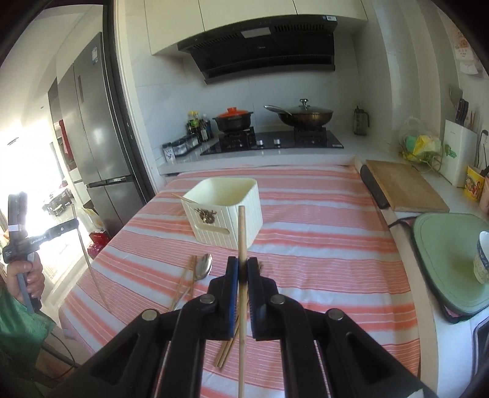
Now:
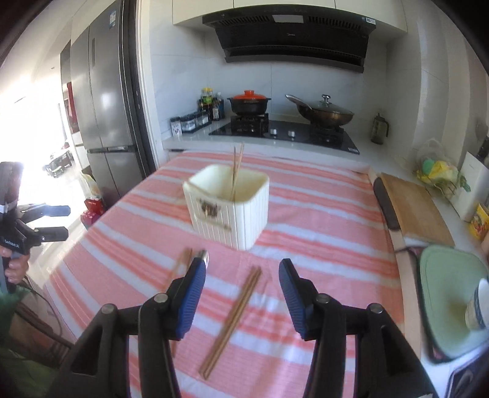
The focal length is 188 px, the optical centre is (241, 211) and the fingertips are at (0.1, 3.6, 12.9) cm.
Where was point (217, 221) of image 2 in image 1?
[215, 226]
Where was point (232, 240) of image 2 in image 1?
[231, 241]
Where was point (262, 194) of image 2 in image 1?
[253, 196]
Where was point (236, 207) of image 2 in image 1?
[230, 210]
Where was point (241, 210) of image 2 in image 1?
[235, 213]
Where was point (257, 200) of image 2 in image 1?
[249, 202]
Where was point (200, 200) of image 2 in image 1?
[198, 211]
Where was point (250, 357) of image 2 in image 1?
[262, 344]
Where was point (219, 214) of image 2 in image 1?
[216, 220]
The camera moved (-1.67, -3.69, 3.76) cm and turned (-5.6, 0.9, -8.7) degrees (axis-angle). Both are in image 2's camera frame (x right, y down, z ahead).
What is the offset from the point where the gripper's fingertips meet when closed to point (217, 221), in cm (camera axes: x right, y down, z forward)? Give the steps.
In image 1: (215, 226)
Lens distortion: small
Without the rotation = (215, 226) rotated by (5.6, -0.9, 8.7) degrees = (211, 203)
Parallax in y = 203 - 221 = -18 px
Pixels from centre = 203 - 211 = -8 px
Depth = (focal length · move down - pixels from centre · move ahead) / parallax = (188 · (-3.69) - (-8) · 3.76) / (-18) = (-693.72 - (-30.08)) / (-18) = -663.64 / (-18) = 36.9 cm
Right of the camera = (x - centre x) · depth / focal length = (217 - 241) · 36.9 / 188 = -4.7 cm
Down from the camera = (y - centre y) · depth / focal length = (221 - 211) · 36.9 / 188 = 2.0 cm
Offset = (right, down, depth) - fingertips = (-4.7, 2.0, 36.9) - (0.1, 3.6, 12.9) = (-4.8, -1.6, 24.0) cm
Is that point where the fingertips would close? no
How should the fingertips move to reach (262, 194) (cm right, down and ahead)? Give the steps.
In image 1: (253, 196)
Lens distortion: small
Without the rotation = (253, 196) rotated by (5.6, -0.9, 8.7) degrees = (254, 179)
Parallax in y = 179 - 194 = -15 px
Pixels from centre = 179 - 211 = -32 px
Depth = (focal length · move down - pixels from centre · move ahead) / parallax = (188 · (-3.69) - (-32) · 3.76) / (-15) = (-693.72 - (-120.32)) / (-15) = -573.4 / (-15) = 38.2 cm
Right of the camera = (x - centre x) · depth / focal length = (262 - 241) · 38.2 / 188 = 4.3 cm
Down from the camera = (y - centre y) · depth / focal length = (194 - 211) · 38.2 / 188 = -3.5 cm
Offset = (right, down, depth) - fingertips = (4.3, -3.5, 38.2) - (0.1, 3.6, 12.9) = (4.2, -7.1, 25.3) cm
Is that point where the fingertips would close? no
